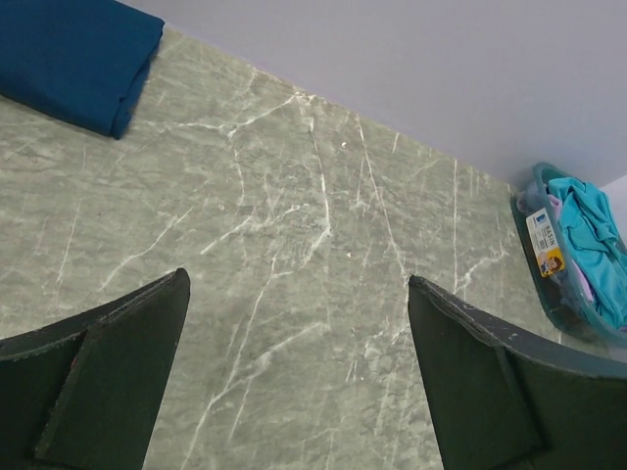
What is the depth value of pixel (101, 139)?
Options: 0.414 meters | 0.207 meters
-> 0.414 meters
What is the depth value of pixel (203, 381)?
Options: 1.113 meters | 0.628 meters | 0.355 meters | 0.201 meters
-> 0.355 meters
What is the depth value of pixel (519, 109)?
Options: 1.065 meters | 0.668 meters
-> 0.668 meters
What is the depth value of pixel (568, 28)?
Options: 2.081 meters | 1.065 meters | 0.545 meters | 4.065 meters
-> 0.545 meters
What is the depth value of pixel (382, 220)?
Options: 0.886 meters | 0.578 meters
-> 0.578 meters
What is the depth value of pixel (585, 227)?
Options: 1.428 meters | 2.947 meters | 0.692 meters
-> 0.692 meters
